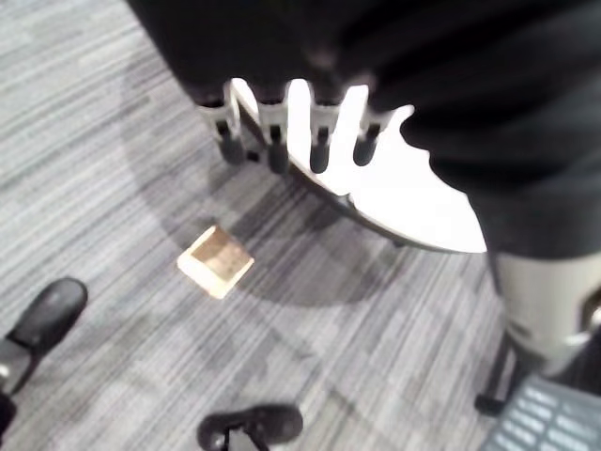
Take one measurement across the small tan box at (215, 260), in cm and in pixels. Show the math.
True size ≈ 11.9 cm
Edge pixels: (196, 282), (234, 239)
Apparent size = √((234 - 196)² + (282 - 239)²) = 57 px
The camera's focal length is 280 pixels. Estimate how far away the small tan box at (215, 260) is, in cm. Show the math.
Distance = focal length × true size / apparent size = 280 × 11.9 / 57 = 58.5 cm
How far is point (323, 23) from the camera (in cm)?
7.0
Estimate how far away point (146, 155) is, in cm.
60.0
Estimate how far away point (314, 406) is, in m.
0.620
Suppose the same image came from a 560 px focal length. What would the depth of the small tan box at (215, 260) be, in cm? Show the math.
Distance = focal length × true size / apparent size = 560 × 11.9 / 57 = 116.9 cm
